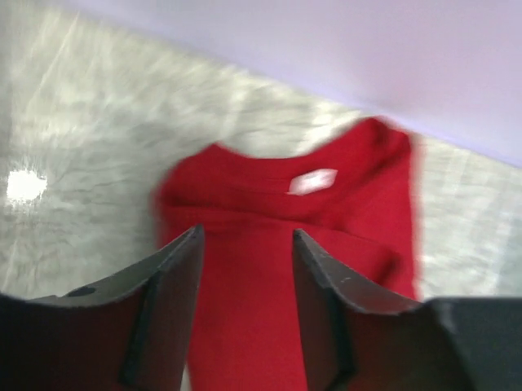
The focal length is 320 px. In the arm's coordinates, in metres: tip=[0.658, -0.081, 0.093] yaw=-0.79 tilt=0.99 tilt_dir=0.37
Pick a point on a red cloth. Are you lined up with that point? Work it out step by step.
Red cloth: pixel (245, 344)
Going straight down, the gripper lands at: (198, 224)
Error right in the image: about 0.038 m
Error up in the image: about -0.088 m
Image right, in the arm's axes = (cos(yaw), sin(yaw)) = (cos(-0.79), sin(-0.79)) = (0.704, -0.710)
Image up, in the arm's axes = (-sin(yaw), cos(yaw)) = (0.710, 0.704)
Move = error right * image right + error up * image up = 0.038 * (0.704, -0.710) + (-0.088) * (0.710, 0.704) = (-0.036, -0.089) m
New position = tip + move = (0.658, -0.081) + (-0.036, -0.089) = (0.622, -0.170) m
Distance to move = sqrt((-0.036)^2 + (-0.089)^2) = 0.096 m
Lined up (within 0.02 m)? 0.096 >= 0.02, so no
